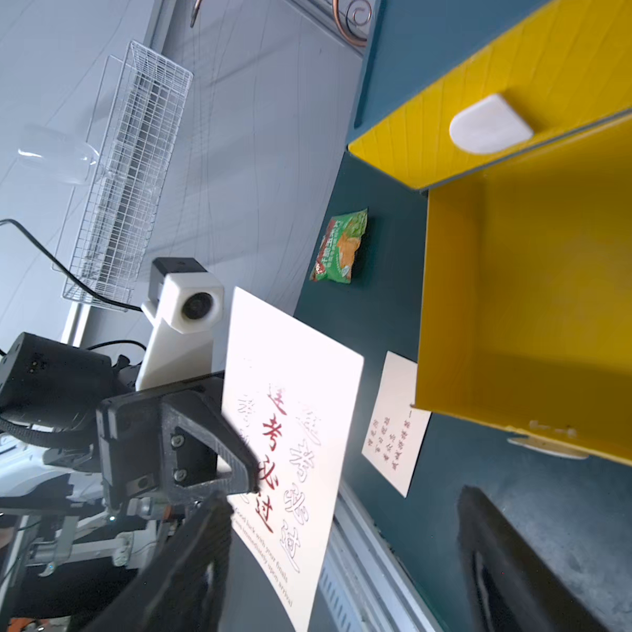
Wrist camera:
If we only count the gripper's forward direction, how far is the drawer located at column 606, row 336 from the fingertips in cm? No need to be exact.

about 15 cm

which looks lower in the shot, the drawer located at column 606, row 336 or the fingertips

the fingertips

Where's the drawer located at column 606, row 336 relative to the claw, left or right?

right

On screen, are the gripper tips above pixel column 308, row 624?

yes

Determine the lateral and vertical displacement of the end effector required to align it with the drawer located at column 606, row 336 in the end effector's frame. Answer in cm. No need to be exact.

19 cm right / 4 cm down

